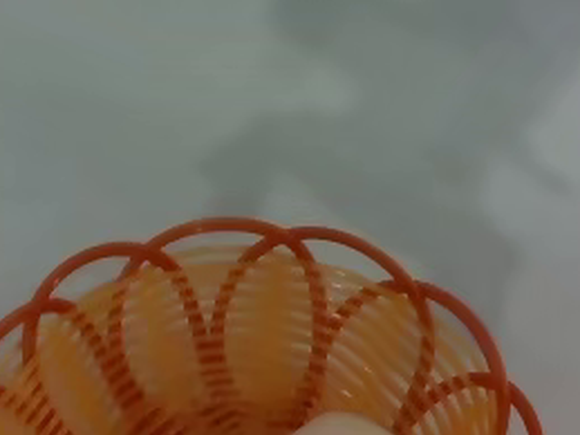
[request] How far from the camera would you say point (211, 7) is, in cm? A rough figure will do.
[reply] 49 centimetres
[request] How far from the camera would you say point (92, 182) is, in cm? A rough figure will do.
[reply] 42 centimetres
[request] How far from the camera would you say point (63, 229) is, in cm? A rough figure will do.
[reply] 40 centimetres
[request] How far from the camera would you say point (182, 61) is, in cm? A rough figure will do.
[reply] 47 centimetres
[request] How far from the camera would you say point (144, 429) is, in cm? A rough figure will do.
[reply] 35 centimetres
